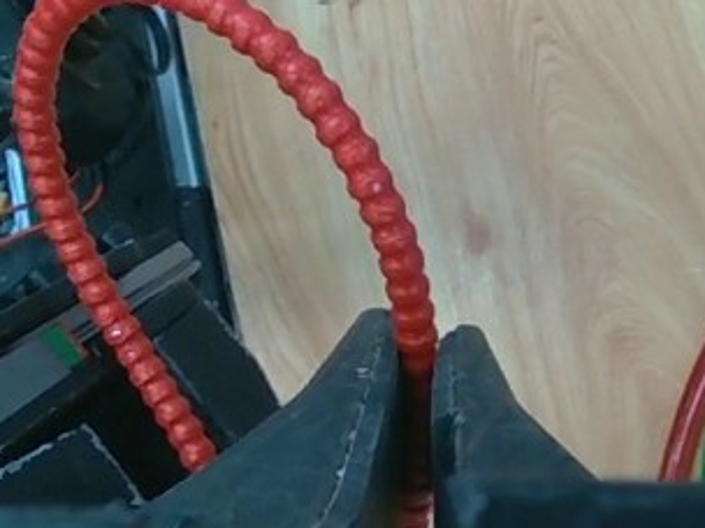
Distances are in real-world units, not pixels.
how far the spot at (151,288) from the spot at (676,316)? 29.5 cm
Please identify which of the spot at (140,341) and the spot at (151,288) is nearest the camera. The spot at (140,341)
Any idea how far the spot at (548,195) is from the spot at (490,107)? 5.0 cm
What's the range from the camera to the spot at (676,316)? 41.9 cm
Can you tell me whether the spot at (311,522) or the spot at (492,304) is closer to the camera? The spot at (311,522)
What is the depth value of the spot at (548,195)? 44.0 cm
